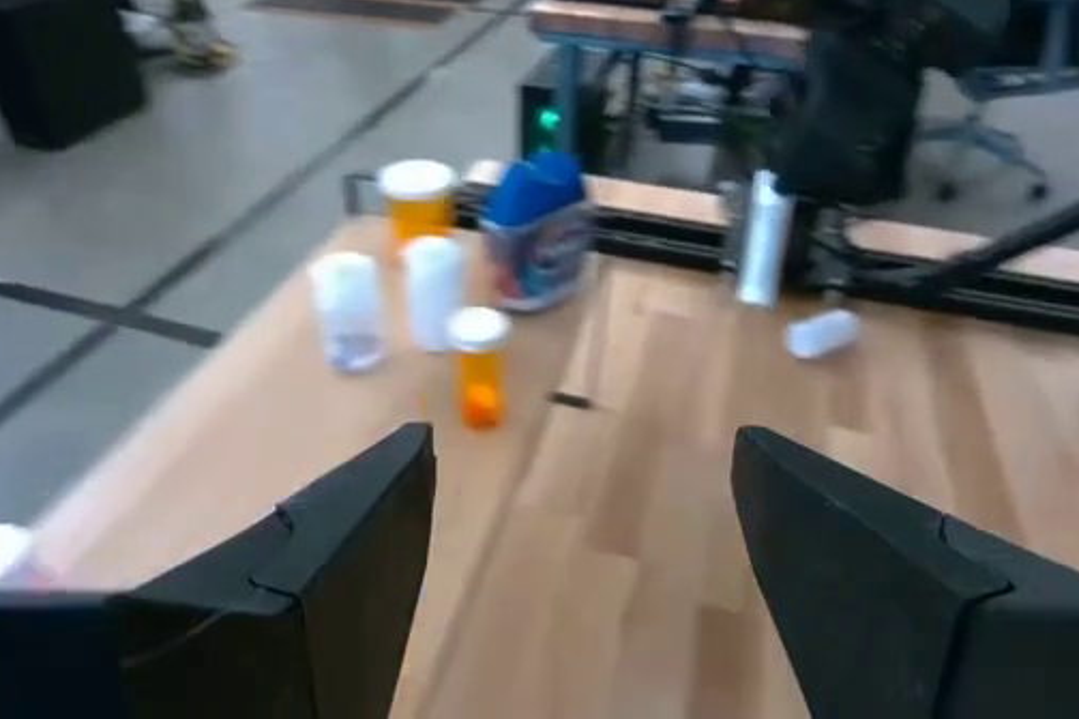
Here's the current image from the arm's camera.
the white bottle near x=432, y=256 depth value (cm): 38.2
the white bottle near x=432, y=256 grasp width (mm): 31
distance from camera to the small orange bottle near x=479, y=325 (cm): 33.2
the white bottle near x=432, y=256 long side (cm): 6.6
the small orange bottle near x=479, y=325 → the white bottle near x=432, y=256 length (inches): 2.7
